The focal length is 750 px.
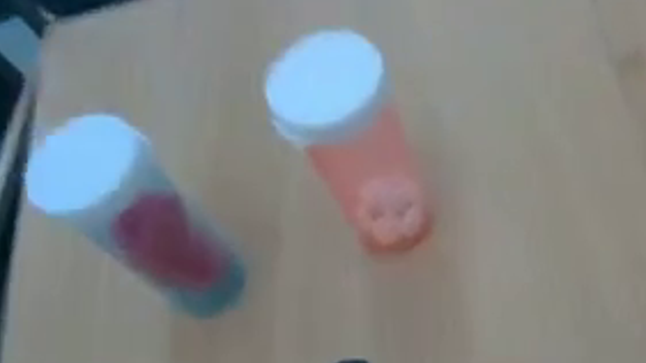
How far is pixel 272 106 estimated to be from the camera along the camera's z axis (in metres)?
0.168

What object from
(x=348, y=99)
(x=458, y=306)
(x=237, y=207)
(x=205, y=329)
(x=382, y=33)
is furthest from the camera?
(x=382, y=33)

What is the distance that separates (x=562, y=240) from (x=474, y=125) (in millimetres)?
48

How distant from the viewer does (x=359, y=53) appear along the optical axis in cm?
16.9

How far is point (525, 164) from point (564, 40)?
0.157 ft

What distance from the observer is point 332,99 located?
164 mm

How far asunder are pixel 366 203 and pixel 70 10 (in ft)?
0.696

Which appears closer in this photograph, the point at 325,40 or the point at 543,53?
the point at 325,40

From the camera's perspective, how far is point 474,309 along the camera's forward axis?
0.629ft

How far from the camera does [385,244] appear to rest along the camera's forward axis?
20.7 centimetres

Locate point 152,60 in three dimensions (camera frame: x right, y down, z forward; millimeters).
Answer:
(-58, -42, 283)

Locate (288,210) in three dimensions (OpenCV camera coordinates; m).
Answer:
(-0.009, 0.009, 0.229)

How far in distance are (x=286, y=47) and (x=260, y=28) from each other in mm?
15

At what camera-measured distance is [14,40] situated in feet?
1.224

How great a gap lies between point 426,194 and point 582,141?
4.8 centimetres

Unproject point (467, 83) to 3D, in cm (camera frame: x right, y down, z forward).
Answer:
(4.6, -3.0, 23.3)

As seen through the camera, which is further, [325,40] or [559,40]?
[559,40]

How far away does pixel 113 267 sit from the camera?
23.6 centimetres

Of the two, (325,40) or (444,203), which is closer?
(325,40)

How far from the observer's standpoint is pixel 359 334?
199 millimetres

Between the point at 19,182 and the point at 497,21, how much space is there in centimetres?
19.8

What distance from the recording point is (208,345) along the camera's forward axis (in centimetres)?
21.2

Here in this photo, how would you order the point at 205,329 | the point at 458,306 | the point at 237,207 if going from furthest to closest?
1. the point at 237,207
2. the point at 205,329
3. the point at 458,306
